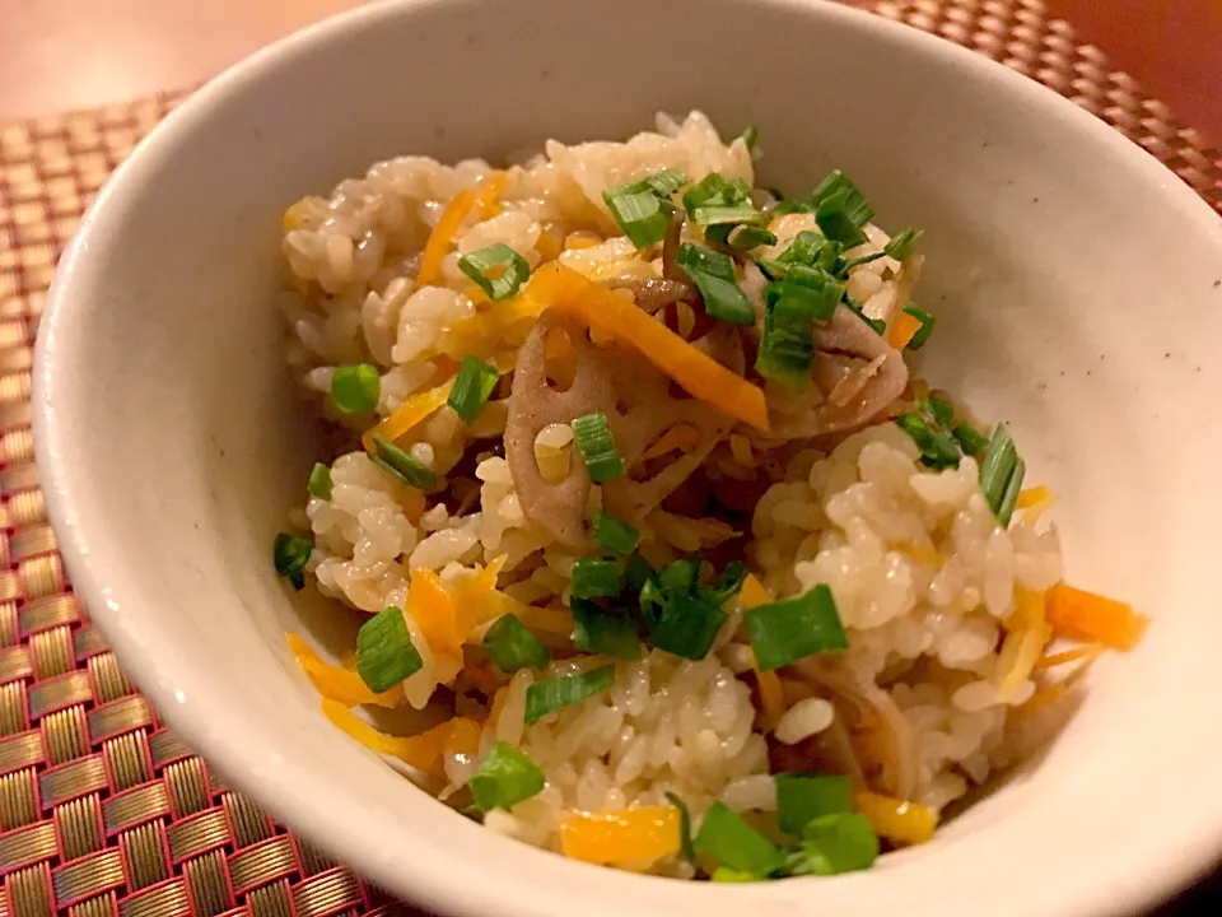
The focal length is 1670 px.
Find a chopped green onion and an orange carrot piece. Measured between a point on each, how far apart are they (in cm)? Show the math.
Chopped green onion: pixel (794, 628), depth ~ 17.5 cm
Orange carrot piece: pixel (649, 340), depth ~ 18.2 cm
Offset in the image plane ~ 3.4 cm
Depth offset = 18.2 - 17.5 = 0.7 cm
Total distance = sqrt(offset in the image plane**2 + depth offset**2) = sqrt(3.4**2 + 0.7**2) = 3.5 cm
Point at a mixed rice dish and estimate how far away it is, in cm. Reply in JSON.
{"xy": [663, 513], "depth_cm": 19.1}
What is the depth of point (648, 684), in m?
0.180
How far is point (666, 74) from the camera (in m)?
0.230
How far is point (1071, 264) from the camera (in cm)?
21.2
